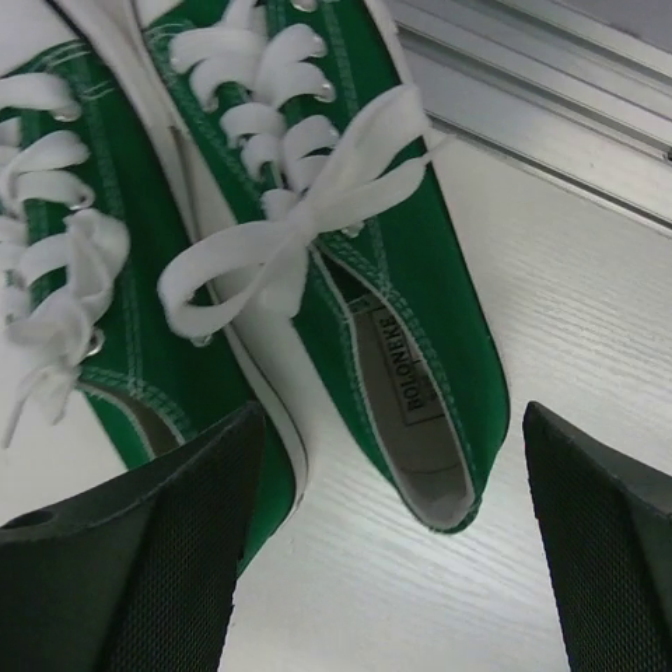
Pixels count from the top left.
Q1. Which direction word would mislead someone about where the outer green sneaker at (290, 94) is relative to the green canvas sneaker at (56, 167), right or left?
A1. left

Q2. To keep a tool well away from the outer green sneaker at (290, 94), on which side of the green canvas sneaker at (56, 167) should it wait, right or left in the image?
A2. left

